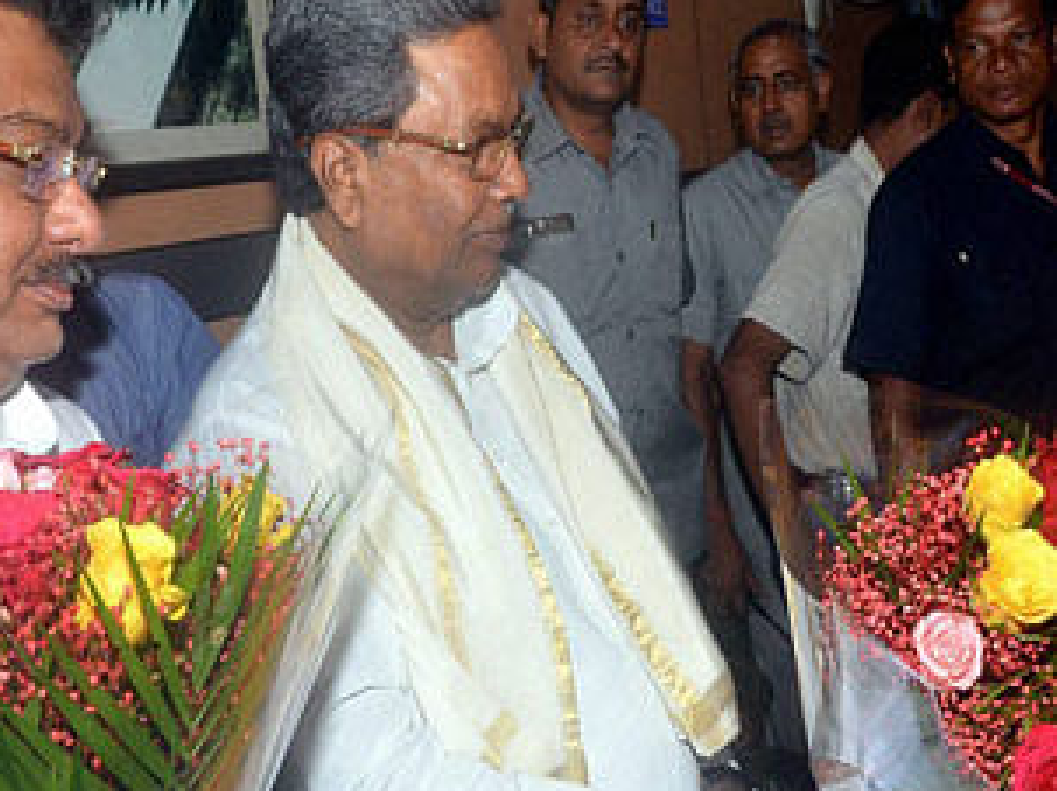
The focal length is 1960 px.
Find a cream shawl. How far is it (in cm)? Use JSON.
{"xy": [477, 519], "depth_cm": 143.0}
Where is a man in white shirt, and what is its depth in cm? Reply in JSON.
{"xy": [831, 274], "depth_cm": 265.3}
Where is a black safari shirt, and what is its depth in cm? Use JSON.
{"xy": [981, 271], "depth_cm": 236.3}
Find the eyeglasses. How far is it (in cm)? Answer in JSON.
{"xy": [22, 155], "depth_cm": 123.8}
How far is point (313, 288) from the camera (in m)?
1.468
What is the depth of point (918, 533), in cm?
128.7
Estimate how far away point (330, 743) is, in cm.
131.8
